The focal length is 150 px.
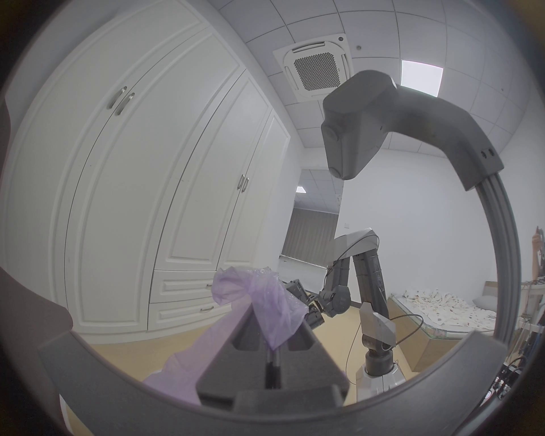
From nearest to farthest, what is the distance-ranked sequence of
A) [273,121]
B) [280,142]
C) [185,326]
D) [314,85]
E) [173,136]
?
[173,136]
[185,326]
[273,121]
[280,142]
[314,85]

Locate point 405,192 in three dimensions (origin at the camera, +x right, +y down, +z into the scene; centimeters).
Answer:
(230.4, -45.2, 197.5)

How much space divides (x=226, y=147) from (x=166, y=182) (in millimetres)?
409

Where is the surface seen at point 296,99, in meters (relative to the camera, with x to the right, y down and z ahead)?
(0.390, -1.912, 1.942)

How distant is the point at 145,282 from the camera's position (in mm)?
512

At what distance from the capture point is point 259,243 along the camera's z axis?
1.230 meters

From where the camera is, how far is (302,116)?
2.262 meters

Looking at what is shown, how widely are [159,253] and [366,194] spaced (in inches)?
112.37

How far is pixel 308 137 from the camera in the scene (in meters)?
2.778

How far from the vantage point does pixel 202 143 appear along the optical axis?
26.06 inches

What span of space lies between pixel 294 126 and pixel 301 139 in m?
0.397

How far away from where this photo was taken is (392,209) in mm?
2044

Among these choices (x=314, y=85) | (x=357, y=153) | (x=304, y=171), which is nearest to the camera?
(x=357, y=153)

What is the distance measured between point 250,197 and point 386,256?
229.7 cm

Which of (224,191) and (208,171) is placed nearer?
(208,171)

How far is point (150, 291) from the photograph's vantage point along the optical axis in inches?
20.99

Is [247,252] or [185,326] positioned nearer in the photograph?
[185,326]

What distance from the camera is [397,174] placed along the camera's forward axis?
2.086 m

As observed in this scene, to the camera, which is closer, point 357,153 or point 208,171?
point 357,153

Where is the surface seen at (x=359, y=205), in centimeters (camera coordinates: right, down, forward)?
(152.7, -22.5, 234.1)

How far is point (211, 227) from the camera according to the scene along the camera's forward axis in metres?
0.819

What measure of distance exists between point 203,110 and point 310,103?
2.092m

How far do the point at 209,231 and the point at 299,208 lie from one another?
687.8cm
